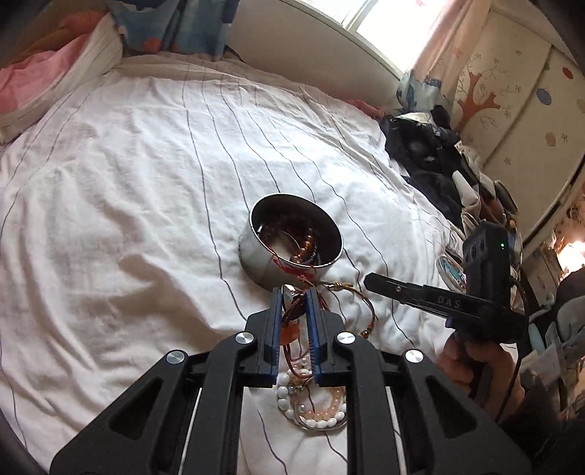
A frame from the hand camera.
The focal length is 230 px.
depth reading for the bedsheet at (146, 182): 7.5 inches
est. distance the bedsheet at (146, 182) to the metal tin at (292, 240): 6.7 inches
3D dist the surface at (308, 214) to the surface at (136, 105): 15.6 inches
